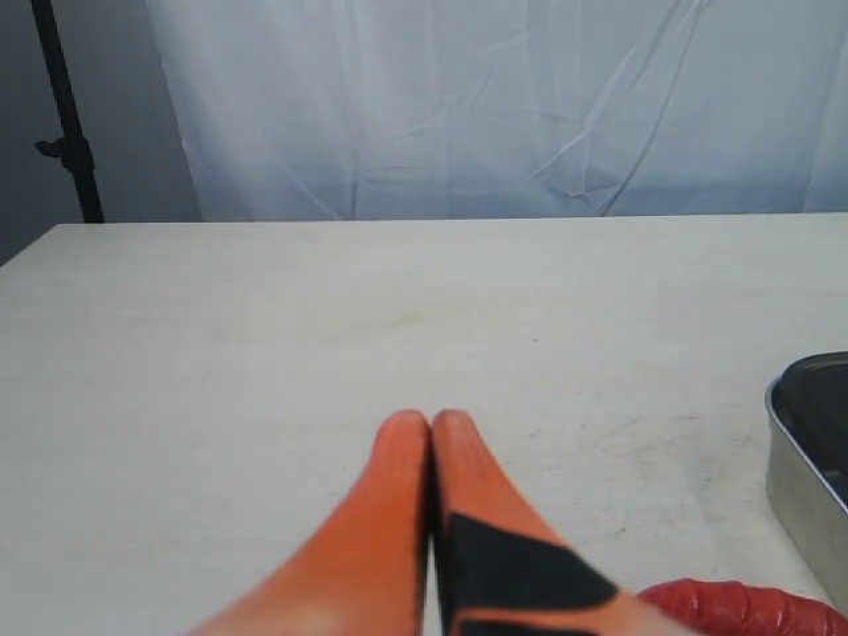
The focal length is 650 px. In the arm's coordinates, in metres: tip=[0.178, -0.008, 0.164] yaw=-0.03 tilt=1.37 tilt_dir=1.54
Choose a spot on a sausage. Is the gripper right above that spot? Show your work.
Sausage: pixel (736, 614)
Where the gripper would land: below the image
Offset right in the image ≈ 0.127 m
Offset up in the image ≈ 0.072 m
Image right, in the arm's axes = (cos(yaw), sin(yaw)) = (cos(-0.03), sin(-0.03)) = (1.000, -0.030)
Image up, in the arm's axes = (-sin(yaw), cos(yaw)) = (0.030, 1.000)
Move = offset right × image right + offset up × image up = 0.127 × (1.000, -0.030) + 0.072 × (0.030, 1.000) = (0.129, 0.068) m
Goal = tip + move = (0.178, -0.008) + (0.129, 0.068) = (0.307, 0.060) m
Distance to move = √(0.129² + 0.068²) = 0.146 m
Lined up (within 0.02 m)? 0.146 ≥ 0.02, so no
